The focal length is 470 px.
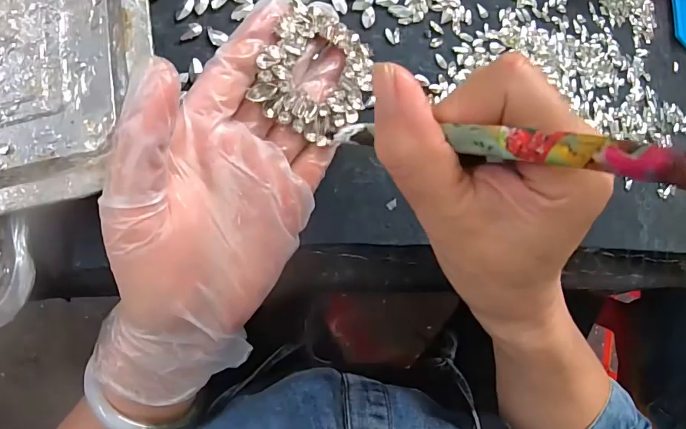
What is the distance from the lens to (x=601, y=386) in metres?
0.253

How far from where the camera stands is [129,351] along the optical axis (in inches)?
7.18

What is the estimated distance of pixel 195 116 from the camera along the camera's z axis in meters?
0.179

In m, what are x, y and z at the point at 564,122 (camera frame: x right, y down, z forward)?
(0.066, -0.029, 0.127)

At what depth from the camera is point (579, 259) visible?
11.81 inches

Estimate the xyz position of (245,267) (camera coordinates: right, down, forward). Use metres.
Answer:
(-0.041, 0.022, 0.197)

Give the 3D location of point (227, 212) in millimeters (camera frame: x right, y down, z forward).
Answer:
(-46, -1, 187)

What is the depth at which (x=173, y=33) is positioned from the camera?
0.716ft

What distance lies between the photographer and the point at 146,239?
152 millimetres

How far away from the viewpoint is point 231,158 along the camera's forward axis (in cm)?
18.8

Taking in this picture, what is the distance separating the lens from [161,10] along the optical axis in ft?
0.709

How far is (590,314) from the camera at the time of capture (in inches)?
19.07
